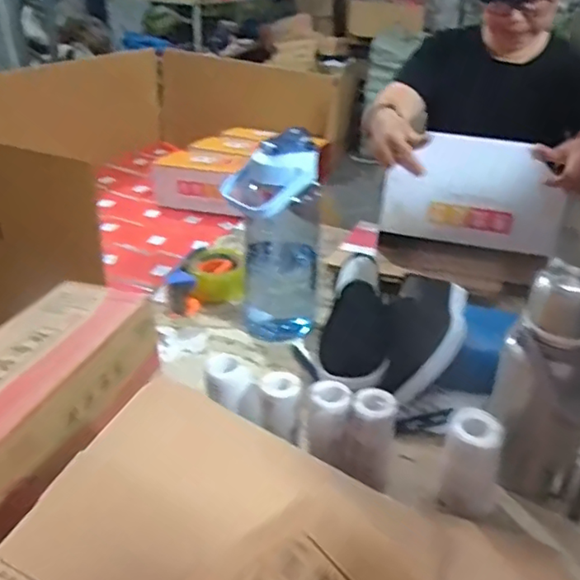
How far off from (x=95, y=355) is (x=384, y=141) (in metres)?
0.649

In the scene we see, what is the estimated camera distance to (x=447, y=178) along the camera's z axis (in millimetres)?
1009

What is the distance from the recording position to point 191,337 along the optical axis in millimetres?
884

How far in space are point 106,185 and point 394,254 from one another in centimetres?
92.1

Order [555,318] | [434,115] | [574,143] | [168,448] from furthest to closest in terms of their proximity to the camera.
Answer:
[434,115] → [574,143] → [555,318] → [168,448]

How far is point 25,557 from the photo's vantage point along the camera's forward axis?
39.4cm

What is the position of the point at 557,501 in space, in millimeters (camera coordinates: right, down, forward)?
(284, 224, 611)

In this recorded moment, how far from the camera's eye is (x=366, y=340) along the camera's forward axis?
0.779m

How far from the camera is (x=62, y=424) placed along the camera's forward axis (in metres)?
0.615

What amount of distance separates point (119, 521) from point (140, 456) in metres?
0.049

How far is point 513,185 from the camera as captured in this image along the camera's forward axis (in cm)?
98.4

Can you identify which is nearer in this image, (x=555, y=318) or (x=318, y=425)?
(x=555, y=318)

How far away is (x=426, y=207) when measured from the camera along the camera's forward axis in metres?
1.033

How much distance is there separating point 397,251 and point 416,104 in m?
0.453

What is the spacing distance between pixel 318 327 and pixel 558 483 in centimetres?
39.1

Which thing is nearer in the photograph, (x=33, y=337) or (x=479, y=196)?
(x=33, y=337)

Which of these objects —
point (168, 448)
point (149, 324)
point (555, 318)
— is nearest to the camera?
point (168, 448)

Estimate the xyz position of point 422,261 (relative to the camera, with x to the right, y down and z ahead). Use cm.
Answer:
(24.1, -5.1, 105.6)

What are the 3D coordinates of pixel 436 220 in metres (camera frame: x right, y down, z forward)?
(0.265, -0.125, 1.042)

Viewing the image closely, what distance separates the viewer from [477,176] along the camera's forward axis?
0.998 m

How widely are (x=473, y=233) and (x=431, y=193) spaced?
0.347ft

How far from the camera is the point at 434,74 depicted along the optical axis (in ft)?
4.697

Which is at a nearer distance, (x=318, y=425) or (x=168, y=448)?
(x=168, y=448)
